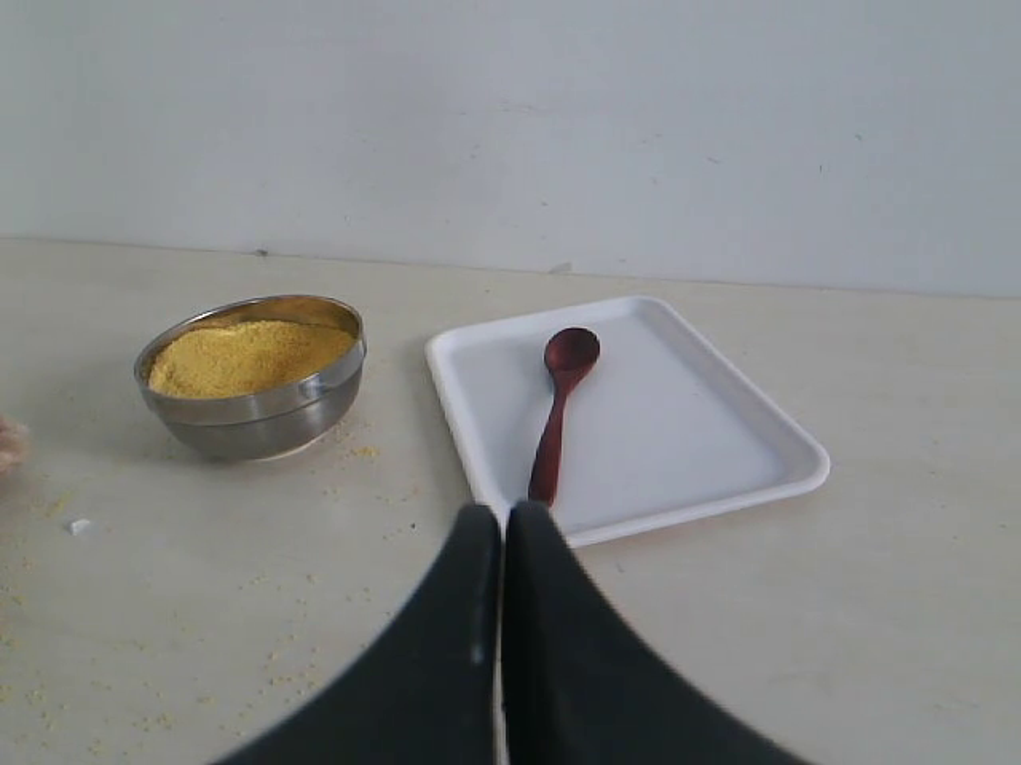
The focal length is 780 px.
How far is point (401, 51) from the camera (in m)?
0.652
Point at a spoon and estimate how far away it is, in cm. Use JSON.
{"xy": [571, 349], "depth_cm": 56.2}
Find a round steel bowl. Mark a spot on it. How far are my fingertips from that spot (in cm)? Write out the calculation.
Where the fingertips would meet: pixel (504, 558), depth: about 12.0 cm
Round steel bowl: pixel (260, 426), depth: about 45.6 cm
Forward = object depth - fingertip depth = 45.6 - 12.0 = 33.6 cm
Right of the fingertips: about -14.2 cm
Down from the fingertips: about 1.3 cm
Total distance = sqrt(forward^2 + right^2 + down^2) = sqrt(33.6^2 + (-14.2)^2 + 1.3^2) = 36.5 cm
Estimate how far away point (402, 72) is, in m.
0.661
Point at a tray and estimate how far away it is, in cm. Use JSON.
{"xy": [675, 439], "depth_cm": 48.2}
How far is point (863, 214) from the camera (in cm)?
60.6
